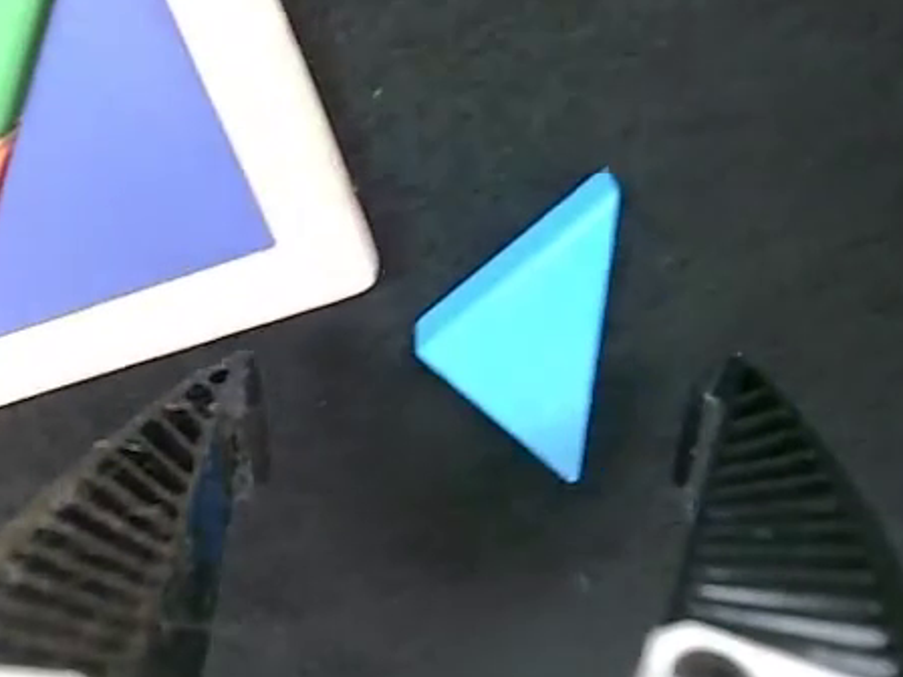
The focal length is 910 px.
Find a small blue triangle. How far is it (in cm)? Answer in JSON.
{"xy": [514, 335], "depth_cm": 12.9}
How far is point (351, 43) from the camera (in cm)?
11.8
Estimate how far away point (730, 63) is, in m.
0.117
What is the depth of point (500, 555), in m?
0.155
